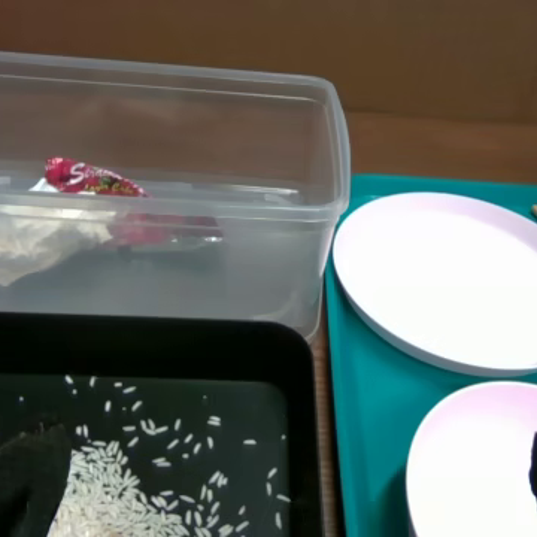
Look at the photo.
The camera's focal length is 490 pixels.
Question: What is the current distance between the fingertips and the crinkled red snack wrapper at [140, 230]? A rough figure will do.
Answer: My estimate: 7 inches.

Question: Robot self-check: advance 4 inches in gripper direction; still short of the small plate at [469, 285]? (yes/no)
Answer: Yes

Question: Do I correct left or right to get aligned with the black tray at [206, 367]?
Answer: left

Question: Relative to the gripper, is the small plate at [469, 285] on the left? (yes/no)
Answer: No

Question: Camera distance of the black tray at [206, 367]? A rough figure will do.
Answer: The depth is 11 inches.

